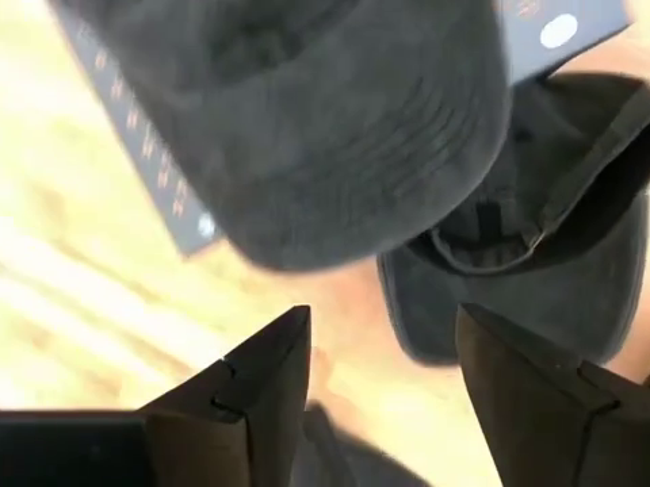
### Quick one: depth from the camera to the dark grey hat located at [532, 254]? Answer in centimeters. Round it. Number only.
29

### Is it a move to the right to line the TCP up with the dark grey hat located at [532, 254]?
yes

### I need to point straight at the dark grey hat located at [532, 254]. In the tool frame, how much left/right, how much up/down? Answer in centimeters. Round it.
right: 11; down: 5

